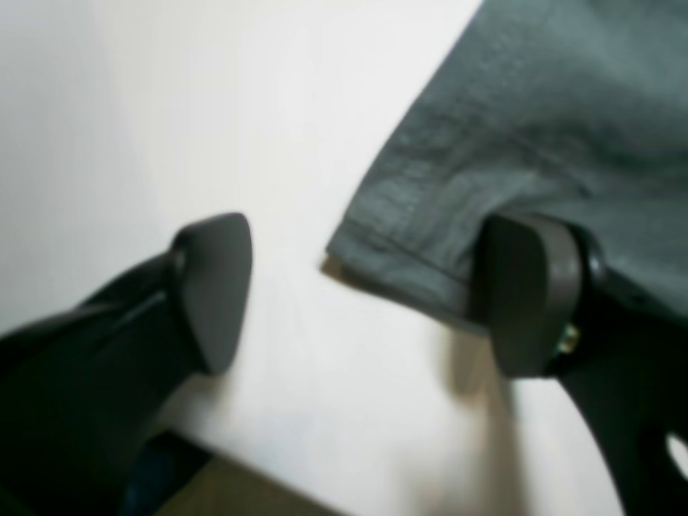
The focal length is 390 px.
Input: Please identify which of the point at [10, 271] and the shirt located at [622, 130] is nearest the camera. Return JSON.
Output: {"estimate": "shirt located at [622, 130]"}
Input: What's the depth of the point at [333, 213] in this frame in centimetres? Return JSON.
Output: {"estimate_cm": 12.5}
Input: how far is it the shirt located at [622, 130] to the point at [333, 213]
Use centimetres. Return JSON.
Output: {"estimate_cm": 8.7}
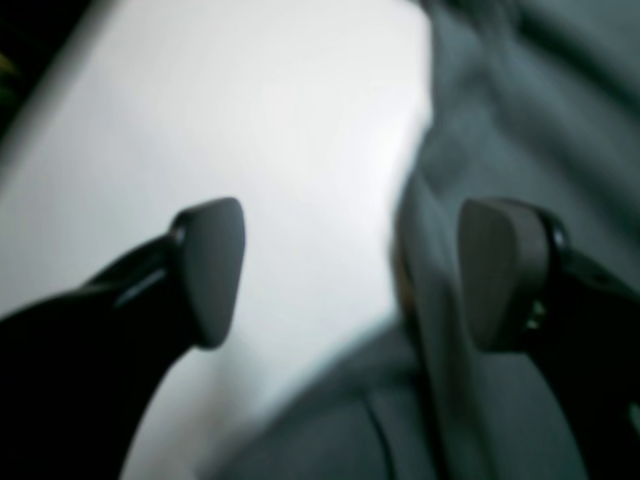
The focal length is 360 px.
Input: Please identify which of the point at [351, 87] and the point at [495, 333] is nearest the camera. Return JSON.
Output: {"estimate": "point at [495, 333]"}
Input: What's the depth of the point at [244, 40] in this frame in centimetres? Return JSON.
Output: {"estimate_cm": 26.3}
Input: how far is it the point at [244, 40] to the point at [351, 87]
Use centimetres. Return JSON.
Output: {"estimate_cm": 9.1}
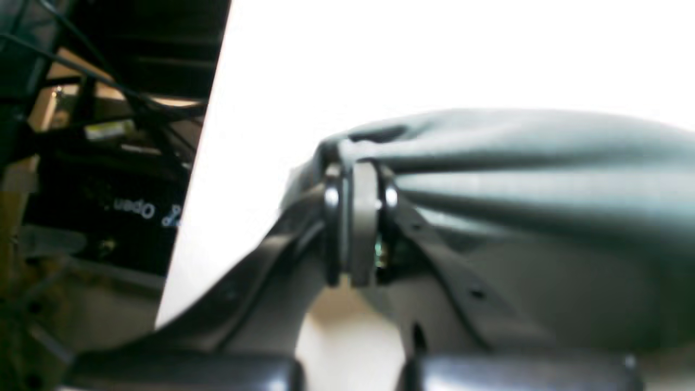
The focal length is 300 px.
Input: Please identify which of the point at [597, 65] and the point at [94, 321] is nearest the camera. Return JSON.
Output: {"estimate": "point at [597, 65]"}
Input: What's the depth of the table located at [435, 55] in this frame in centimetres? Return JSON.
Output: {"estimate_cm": 31.9}
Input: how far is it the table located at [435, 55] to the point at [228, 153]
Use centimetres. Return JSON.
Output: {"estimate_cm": 25.7}
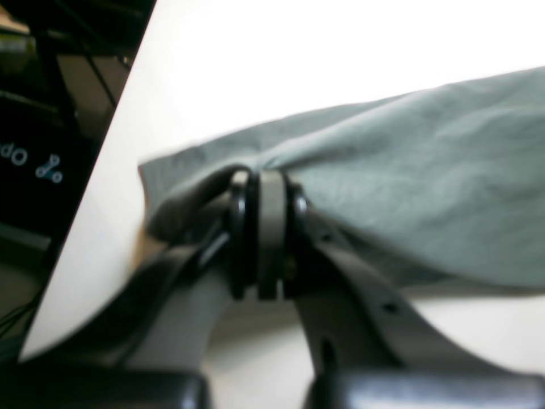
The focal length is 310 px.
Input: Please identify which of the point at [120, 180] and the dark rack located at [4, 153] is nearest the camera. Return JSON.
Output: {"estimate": "point at [120, 180]"}
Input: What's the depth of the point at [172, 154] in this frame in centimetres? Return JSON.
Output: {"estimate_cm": 32.4}
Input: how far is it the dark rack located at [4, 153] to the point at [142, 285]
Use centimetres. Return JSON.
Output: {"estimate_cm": 95.6}
